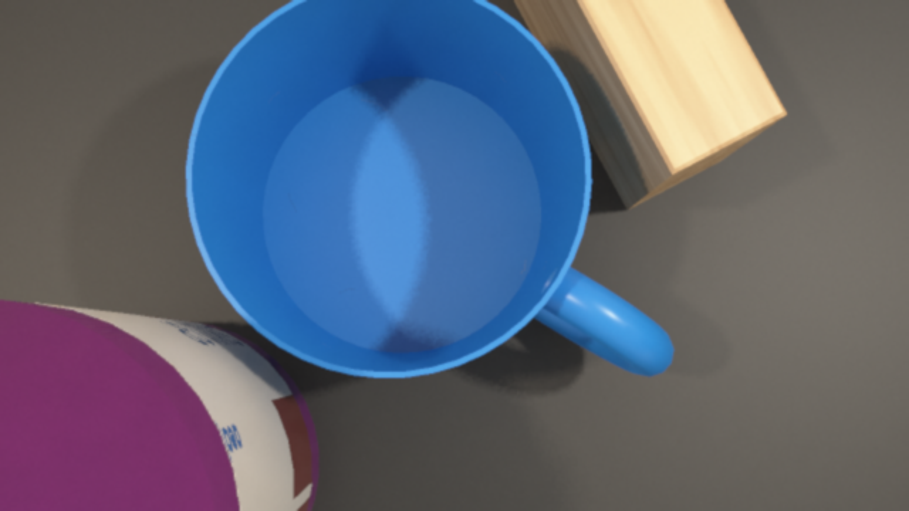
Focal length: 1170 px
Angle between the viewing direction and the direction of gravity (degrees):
5
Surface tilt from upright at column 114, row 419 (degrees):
31
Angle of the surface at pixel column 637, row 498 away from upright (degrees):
90
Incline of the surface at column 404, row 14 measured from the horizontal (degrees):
87
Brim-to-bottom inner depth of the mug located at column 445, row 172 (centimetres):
6.1
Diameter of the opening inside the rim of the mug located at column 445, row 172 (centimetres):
7.4
